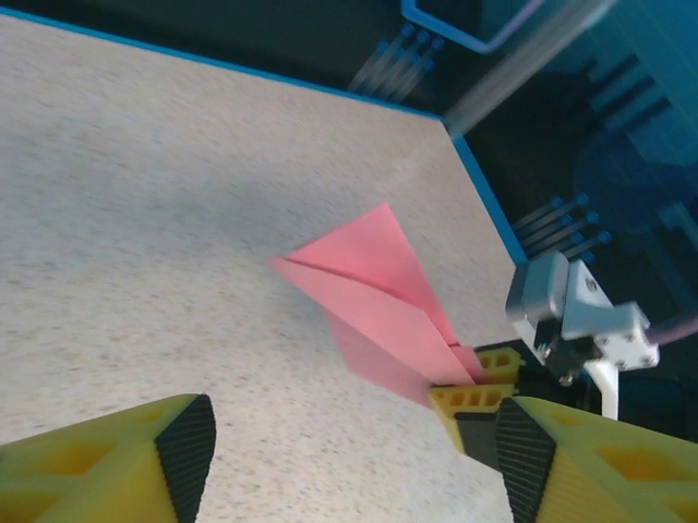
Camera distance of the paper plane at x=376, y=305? Somewhere near 24.7 centimeters.
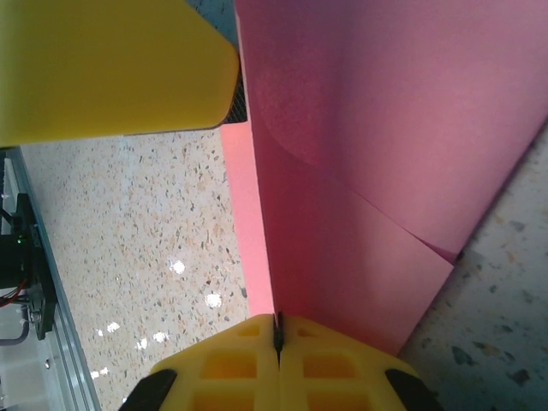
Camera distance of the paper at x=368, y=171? Somewhere near 8.2 centimeters.
